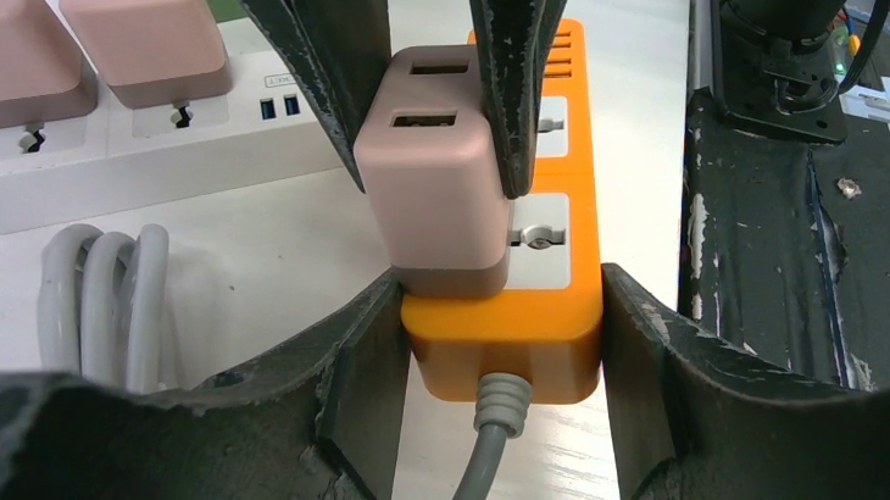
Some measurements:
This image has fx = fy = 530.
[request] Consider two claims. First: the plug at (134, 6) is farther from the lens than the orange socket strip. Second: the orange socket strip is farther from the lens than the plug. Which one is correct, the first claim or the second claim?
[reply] the first claim
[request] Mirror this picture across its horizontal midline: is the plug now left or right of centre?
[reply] left
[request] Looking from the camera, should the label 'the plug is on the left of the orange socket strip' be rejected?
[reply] no
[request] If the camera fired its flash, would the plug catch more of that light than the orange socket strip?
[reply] no
